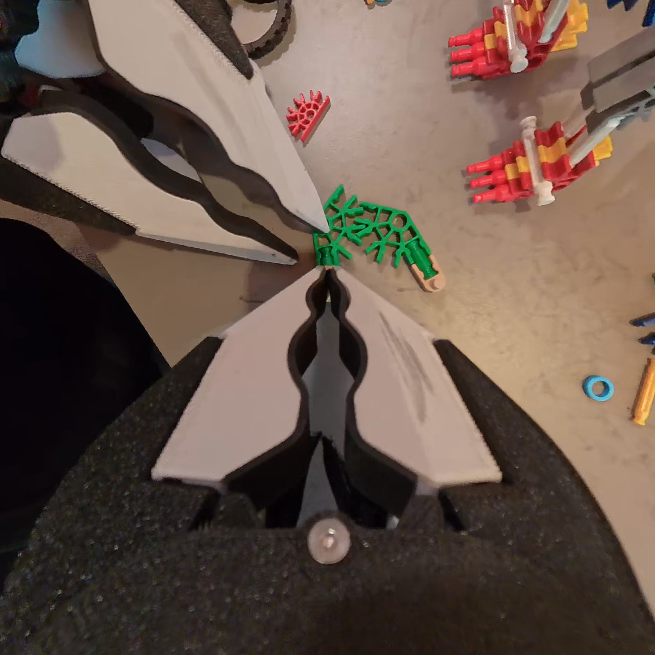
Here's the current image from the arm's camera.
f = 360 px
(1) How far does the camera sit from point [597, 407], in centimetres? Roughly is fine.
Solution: approx. 14 cm
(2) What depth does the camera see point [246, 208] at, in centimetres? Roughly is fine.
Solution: approx. 17 cm
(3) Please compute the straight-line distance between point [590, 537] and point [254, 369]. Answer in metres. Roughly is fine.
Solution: approx. 0.07 m
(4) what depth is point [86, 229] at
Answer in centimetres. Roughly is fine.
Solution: approx. 19 cm
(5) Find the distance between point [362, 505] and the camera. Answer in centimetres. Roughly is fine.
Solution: approx. 16 cm
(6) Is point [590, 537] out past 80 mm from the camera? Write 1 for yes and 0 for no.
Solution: 0
